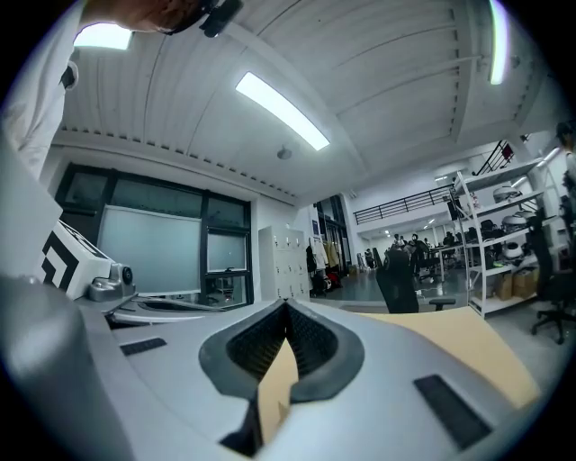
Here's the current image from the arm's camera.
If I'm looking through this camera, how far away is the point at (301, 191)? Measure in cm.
307.9 cm
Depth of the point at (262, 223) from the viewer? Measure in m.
2.556 m
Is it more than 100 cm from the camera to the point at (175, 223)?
yep
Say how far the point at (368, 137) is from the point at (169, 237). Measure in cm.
328.1 cm
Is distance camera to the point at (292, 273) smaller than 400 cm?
yep
